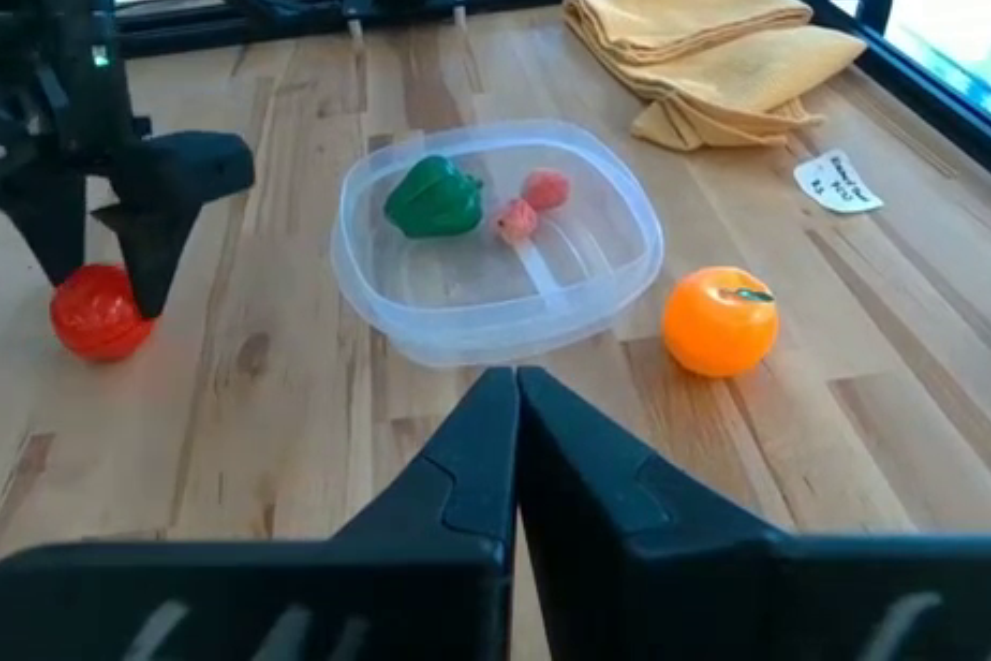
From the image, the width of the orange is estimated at 0.053 m.
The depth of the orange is 0.321 m.
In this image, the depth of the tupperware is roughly 0.365 m.
